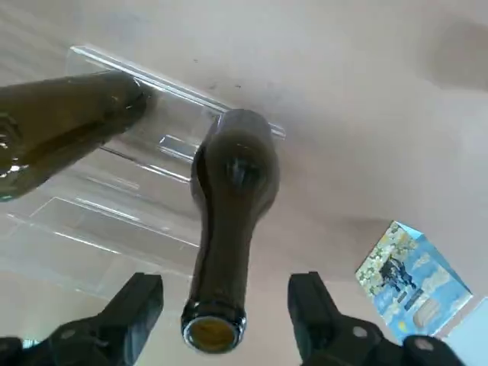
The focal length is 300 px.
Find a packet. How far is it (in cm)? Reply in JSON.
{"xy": [413, 283], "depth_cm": 40.2}
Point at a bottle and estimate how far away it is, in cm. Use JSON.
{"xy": [65, 126], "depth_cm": 22.3}
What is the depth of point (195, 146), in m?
0.427
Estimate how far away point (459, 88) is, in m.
0.391
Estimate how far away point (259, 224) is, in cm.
47.8
